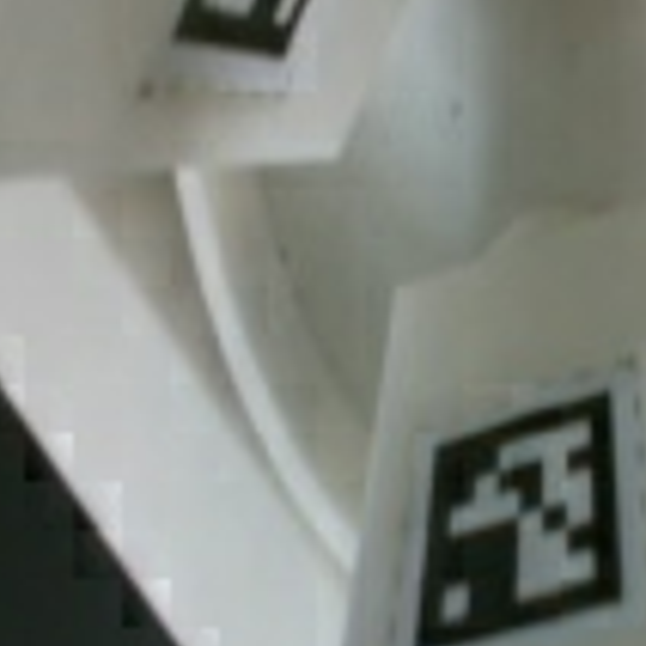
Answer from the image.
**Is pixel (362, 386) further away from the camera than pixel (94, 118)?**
Yes.

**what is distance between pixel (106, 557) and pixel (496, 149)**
8.6cm.

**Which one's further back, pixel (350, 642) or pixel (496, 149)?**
Pixel (496, 149).

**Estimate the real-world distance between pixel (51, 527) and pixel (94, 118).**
11.0cm.

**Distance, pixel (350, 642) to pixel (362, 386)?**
6.0cm.

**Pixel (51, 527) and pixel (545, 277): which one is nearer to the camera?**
Pixel (545, 277).

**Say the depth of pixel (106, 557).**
18.3cm.

